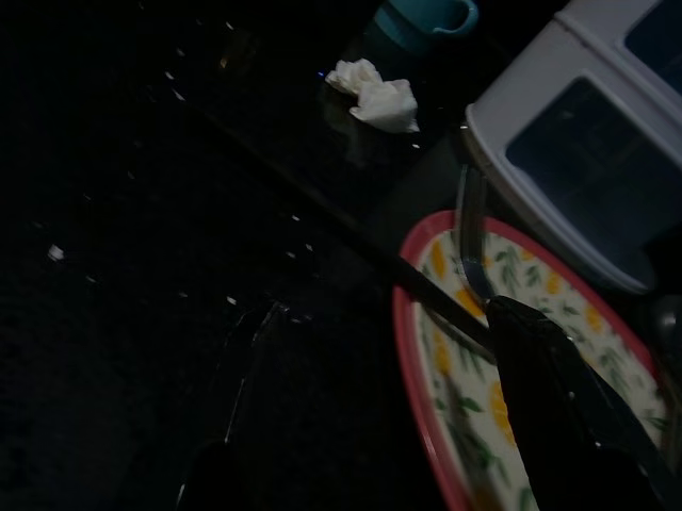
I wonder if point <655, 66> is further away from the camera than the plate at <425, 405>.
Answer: Yes
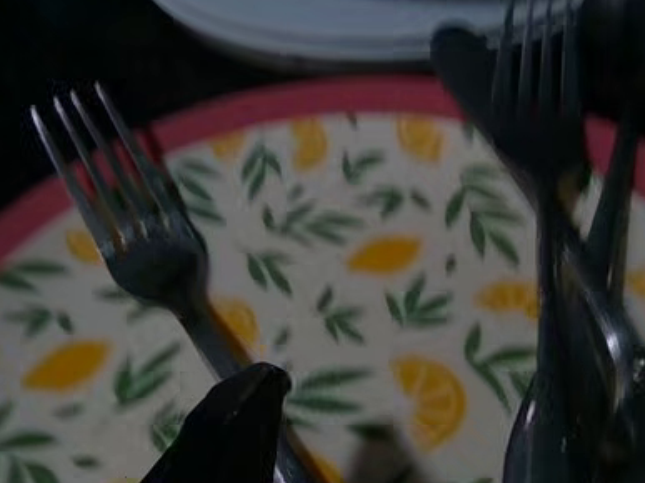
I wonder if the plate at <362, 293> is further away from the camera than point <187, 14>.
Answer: No
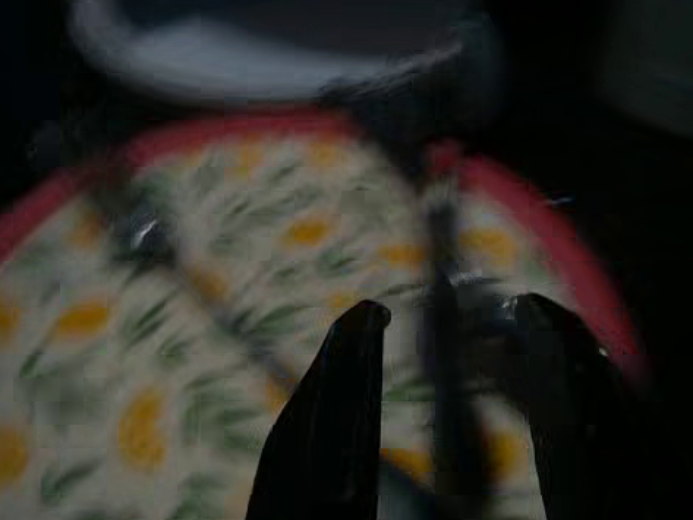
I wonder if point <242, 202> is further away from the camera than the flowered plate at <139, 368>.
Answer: Yes
